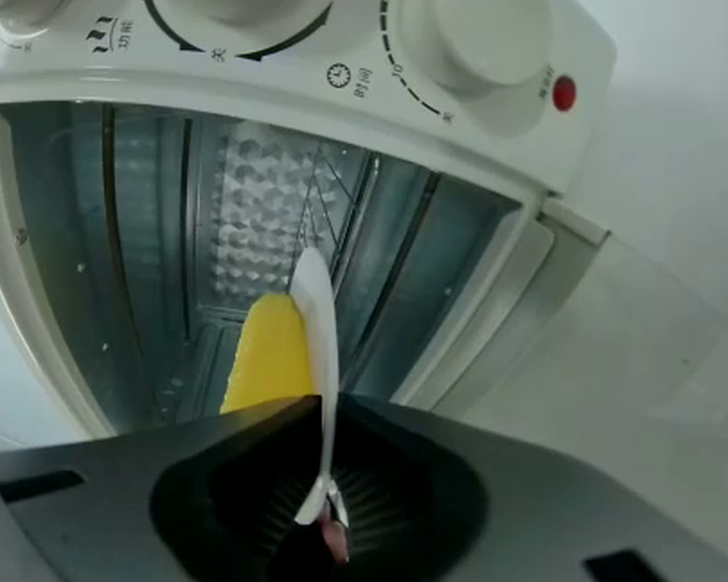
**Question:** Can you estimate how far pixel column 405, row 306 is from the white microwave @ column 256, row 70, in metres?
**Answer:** Close to 0.17 metres.

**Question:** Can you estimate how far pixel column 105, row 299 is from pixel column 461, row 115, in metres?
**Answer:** Close to 0.21 metres.

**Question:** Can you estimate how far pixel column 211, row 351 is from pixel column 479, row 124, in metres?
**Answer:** Close to 0.38 metres.

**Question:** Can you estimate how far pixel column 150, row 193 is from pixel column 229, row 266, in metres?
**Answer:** Close to 0.16 metres.

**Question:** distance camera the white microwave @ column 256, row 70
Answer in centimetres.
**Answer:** The camera is 5 centimetres from the white microwave @ column 256, row 70.

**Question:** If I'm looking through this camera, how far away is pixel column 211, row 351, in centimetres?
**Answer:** The camera is 33 centimetres from pixel column 211, row 351.

